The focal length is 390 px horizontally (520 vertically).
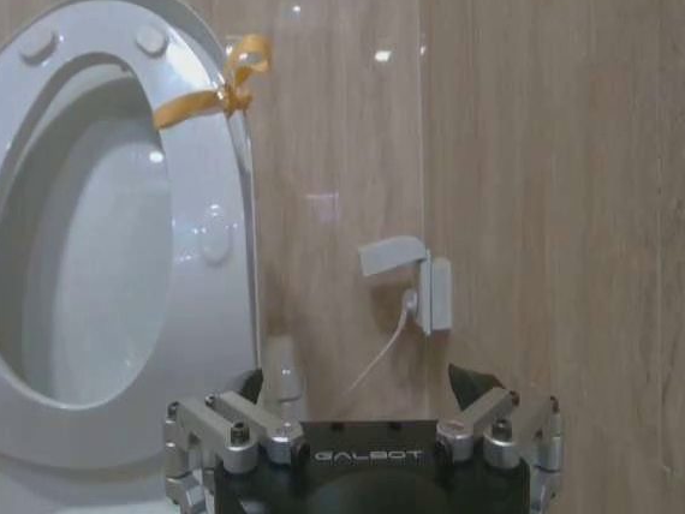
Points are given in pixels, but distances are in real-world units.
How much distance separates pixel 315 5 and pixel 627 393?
0.712 metres

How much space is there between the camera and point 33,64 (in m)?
0.445

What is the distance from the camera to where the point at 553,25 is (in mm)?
415

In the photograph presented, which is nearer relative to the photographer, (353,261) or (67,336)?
(67,336)

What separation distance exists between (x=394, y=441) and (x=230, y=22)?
78.8 cm

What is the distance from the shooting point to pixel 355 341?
765 millimetres

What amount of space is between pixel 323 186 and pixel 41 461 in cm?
52.9

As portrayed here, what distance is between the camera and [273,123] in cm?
76.2

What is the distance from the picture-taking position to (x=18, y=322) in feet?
1.383

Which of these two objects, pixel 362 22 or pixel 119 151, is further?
pixel 362 22

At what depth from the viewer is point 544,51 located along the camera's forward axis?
0.432 meters

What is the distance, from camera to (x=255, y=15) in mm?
773

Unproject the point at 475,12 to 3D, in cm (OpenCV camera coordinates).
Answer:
(20.8, -28.7, 60.5)

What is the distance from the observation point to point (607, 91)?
1.132 ft

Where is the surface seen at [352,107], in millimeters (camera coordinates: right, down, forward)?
(20, -222, 768)

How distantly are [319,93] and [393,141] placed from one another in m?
0.163

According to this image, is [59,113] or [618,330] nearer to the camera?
[618,330]
